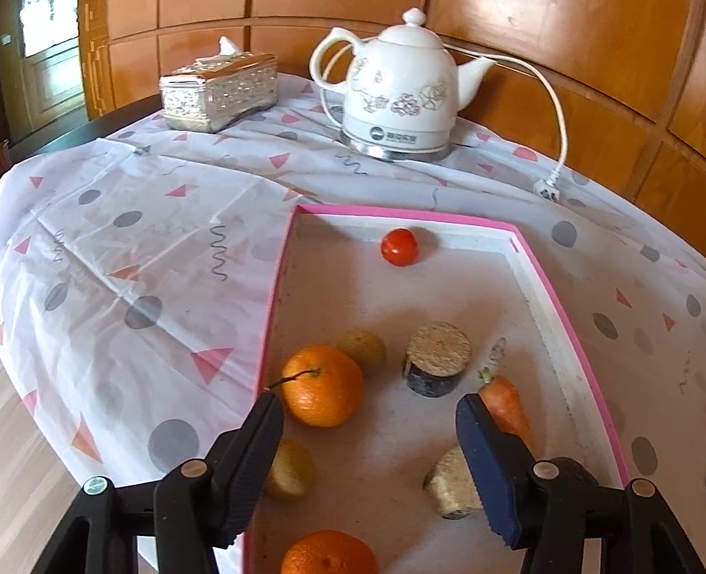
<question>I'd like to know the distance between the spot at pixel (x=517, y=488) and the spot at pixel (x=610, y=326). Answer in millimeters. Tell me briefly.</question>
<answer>The distance separating the spot at pixel (x=517, y=488) and the spot at pixel (x=610, y=326) is roughly 263mm.</answer>
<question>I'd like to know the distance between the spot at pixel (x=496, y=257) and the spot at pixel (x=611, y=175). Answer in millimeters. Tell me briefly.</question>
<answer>The distance separating the spot at pixel (x=496, y=257) and the spot at pixel (x=611, y=175) is roughly 322mm.</answer>
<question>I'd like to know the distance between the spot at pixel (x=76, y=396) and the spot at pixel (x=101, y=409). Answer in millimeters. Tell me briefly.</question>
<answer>The distance separating the spot at pixel (x=76, y=396) and the spot at pixel (x=101, y=409) is roughly 30mm.</answer>
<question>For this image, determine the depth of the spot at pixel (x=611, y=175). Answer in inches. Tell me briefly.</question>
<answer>The spot at pixel (x=611, y=175) lies at roughly 16.0in from the camera.</answer>
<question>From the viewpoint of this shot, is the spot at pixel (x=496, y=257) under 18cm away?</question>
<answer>nope</answer>
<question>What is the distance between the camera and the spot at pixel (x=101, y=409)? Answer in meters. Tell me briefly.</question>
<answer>The camera sees the spot at pixel (x=101, y=409) at a depth of 0.164m.</answer>
